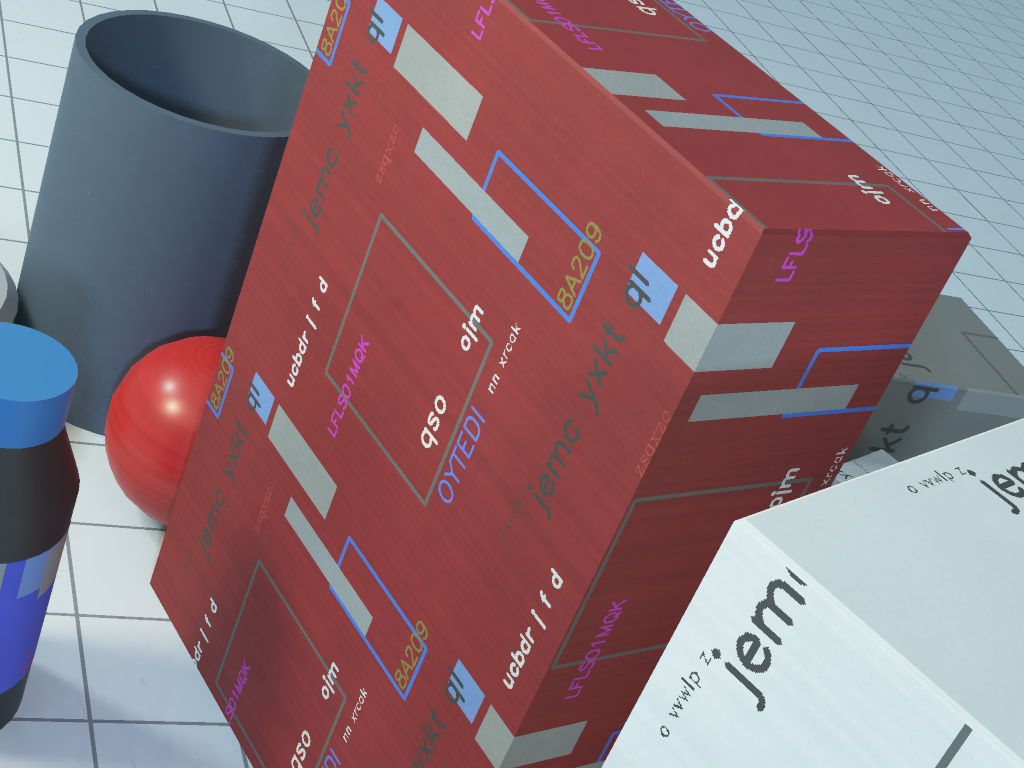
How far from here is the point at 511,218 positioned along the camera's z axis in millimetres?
327

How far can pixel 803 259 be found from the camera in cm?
28.5

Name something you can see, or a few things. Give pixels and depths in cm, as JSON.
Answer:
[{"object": "mug", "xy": [152, 191], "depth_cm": 47.1}]

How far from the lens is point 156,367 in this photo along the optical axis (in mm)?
469

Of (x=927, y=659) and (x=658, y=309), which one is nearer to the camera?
(x=927, y=659)

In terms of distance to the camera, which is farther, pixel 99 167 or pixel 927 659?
pixel 99 167

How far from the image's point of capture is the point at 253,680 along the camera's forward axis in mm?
420

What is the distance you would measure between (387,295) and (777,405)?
98mm

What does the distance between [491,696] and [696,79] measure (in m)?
0.134

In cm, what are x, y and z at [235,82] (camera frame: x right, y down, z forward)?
(-9.1, -9.9, 53.3)

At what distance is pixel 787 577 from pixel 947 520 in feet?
0.110

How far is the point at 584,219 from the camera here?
0.309 meters

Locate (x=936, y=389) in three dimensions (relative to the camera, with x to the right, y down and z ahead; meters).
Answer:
(0.156, 0.002, 0.598)

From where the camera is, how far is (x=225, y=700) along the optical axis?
433 mm

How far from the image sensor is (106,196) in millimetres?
476

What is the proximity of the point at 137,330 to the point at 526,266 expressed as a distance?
0.683 feet

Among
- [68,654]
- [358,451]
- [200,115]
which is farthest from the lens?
[200,115]

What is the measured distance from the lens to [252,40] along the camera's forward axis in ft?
1.724
